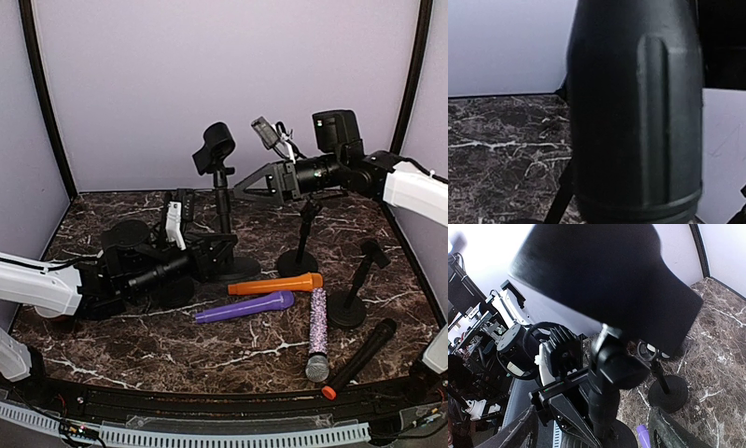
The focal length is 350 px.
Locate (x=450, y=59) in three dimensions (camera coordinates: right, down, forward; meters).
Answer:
(-0.276, -0.100, 0.612)

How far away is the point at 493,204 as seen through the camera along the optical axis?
1.470 feet

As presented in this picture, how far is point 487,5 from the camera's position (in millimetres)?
603

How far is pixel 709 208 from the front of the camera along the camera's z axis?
27.24 inches

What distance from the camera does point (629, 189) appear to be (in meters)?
0.054

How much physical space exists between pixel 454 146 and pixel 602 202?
51.2cm

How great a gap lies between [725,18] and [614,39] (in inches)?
4.75

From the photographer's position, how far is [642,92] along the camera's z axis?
0.169 ft

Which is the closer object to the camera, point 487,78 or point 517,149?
point 517,149

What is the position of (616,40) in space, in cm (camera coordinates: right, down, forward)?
(0.3, -1.1, 5.2)

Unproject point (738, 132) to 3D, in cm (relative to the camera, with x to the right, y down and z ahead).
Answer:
(28.1, 3.9, 65.0)

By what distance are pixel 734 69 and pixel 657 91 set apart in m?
0.113

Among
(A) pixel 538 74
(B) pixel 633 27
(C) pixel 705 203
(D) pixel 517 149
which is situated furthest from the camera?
(A) pixel 538 74

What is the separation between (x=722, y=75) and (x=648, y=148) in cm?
11.6

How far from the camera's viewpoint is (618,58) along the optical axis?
2.03 inches

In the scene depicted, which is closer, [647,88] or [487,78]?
[647,88]

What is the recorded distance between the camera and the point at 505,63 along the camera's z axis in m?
0.716

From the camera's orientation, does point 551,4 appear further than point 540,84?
No

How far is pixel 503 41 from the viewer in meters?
0.678

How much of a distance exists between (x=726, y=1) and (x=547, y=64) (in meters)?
0.687

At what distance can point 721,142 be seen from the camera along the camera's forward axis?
674 mm

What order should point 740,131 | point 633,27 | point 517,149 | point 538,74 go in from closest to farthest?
point 633,27 → point 517,149 → point 740,131 → point 538,74

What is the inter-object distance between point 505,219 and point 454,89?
1.083ft
